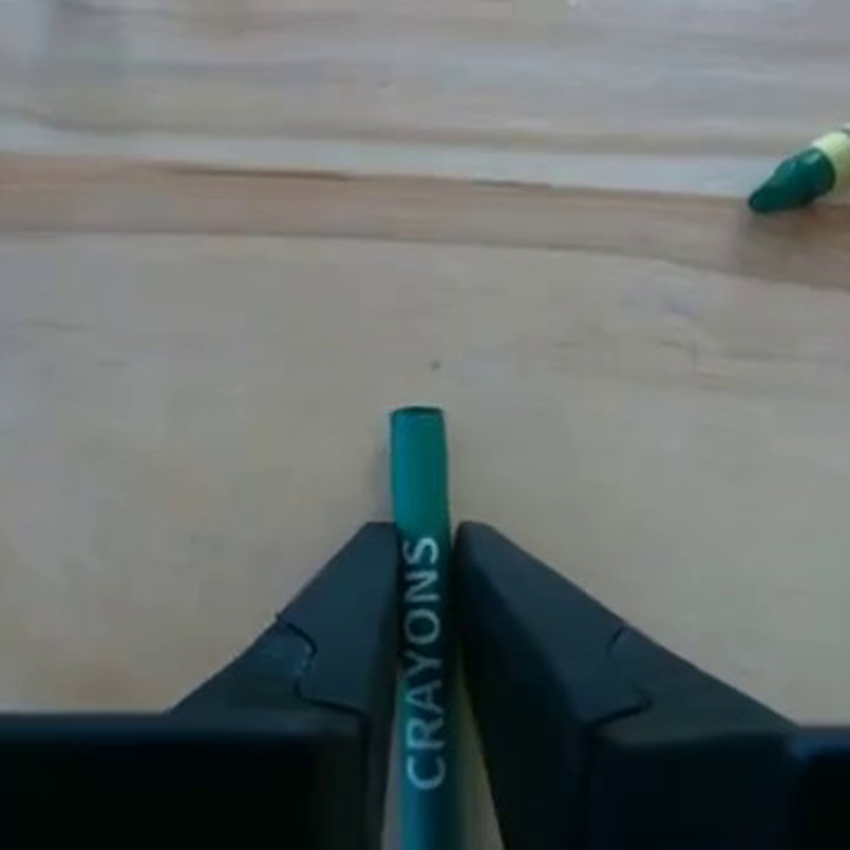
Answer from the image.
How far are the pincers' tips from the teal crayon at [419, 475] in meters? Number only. 0.032
